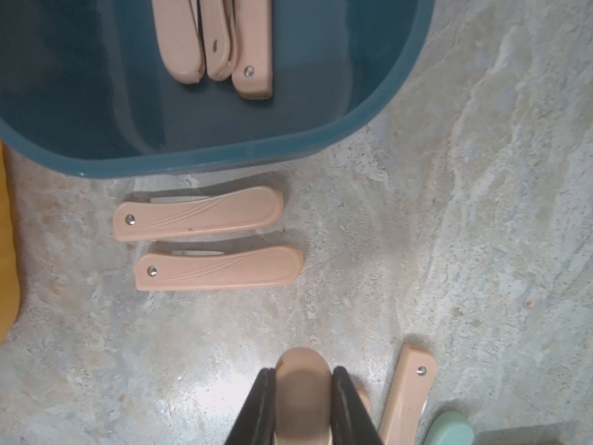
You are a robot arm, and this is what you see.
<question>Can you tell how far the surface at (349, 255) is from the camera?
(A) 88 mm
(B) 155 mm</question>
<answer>B</answer>
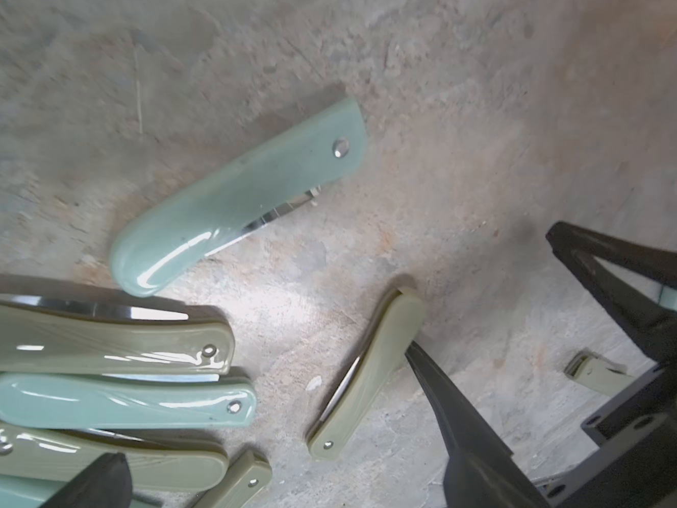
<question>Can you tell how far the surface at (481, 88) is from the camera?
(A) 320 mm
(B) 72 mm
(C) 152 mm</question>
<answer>C</answer>
